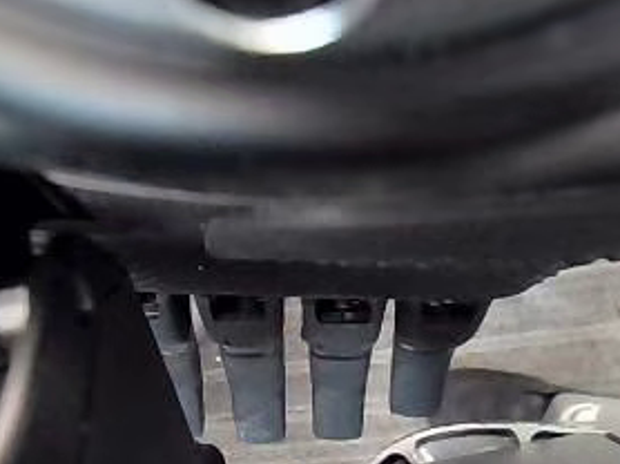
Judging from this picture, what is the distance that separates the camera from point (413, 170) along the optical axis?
60 mm

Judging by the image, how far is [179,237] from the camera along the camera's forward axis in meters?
0.072

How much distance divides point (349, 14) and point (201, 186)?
19mm

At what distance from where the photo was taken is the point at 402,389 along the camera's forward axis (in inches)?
6.32

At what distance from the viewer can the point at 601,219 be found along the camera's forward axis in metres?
0.067

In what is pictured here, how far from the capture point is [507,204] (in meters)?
0.064

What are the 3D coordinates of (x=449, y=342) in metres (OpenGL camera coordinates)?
(0.030, -0.024, -0.143)

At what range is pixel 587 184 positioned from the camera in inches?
2.47

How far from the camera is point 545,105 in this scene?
0.186ft

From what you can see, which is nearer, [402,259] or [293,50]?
[293,50]

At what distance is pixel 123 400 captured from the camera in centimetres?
6.2

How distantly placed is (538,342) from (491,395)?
6.7 centimetres

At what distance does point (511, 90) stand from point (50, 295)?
0.042m

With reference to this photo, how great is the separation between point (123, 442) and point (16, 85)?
0.031 m

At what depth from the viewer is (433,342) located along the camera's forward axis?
14.2 cm

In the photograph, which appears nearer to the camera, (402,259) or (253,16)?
(253,16)

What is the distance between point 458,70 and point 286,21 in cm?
1.4

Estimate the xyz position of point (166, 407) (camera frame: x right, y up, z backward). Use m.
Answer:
(-0.015, -0.018, -0.069)

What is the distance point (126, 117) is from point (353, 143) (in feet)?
0.058

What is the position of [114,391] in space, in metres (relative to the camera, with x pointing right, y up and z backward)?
(-0.018, -0.015, -0.061)
